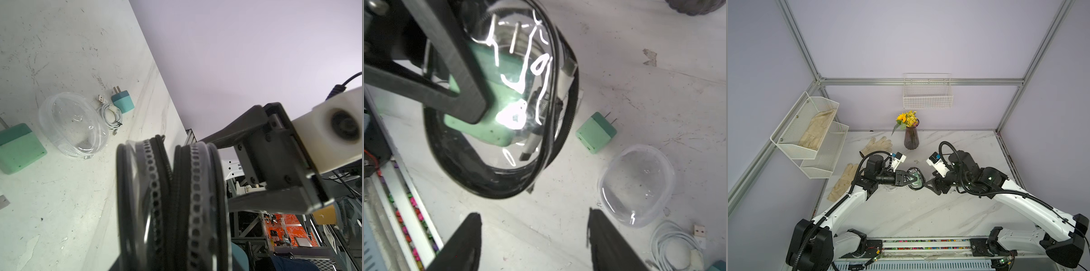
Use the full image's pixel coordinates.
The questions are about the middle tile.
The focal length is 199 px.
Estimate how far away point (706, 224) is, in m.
0.264
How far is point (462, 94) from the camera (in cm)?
9.5
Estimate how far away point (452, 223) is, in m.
0.305
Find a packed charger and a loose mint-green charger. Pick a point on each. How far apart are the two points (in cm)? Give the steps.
Packed charger: pixel (498, 122), depth ~ 10.2 cm
Loose mint-green charger: pixel (595, 133), depth ~ 28.9 cm
Offset across the image ~ 11.3 cm
Depth offset = 28.9 - 10.2 = 18.7 cm
Total distance = sqrt(offset across the image**2 + depth offset**2) = sqrt(11.3**2 + 18.7**2) = 21.8 cm
